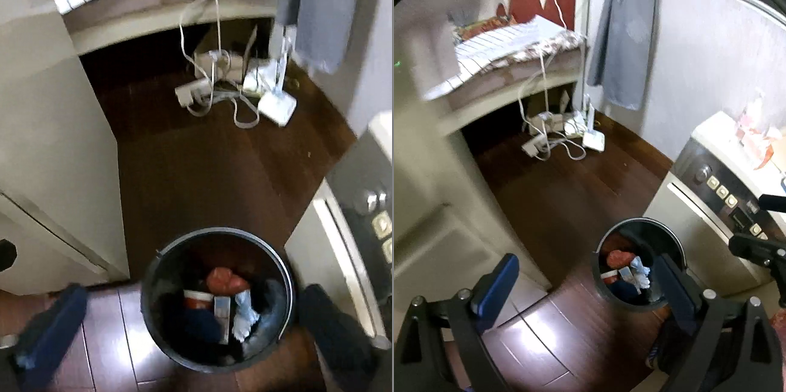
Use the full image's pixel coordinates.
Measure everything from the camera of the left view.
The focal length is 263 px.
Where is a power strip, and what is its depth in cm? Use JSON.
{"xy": [196, 91], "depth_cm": 89.1}
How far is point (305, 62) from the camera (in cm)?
83.2
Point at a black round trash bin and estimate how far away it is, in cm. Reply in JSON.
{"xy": [156, 327], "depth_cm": 37.7}
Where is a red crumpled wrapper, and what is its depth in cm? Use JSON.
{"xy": [224, 281], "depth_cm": 57.7}
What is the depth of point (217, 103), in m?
0.91
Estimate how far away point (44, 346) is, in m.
0.07
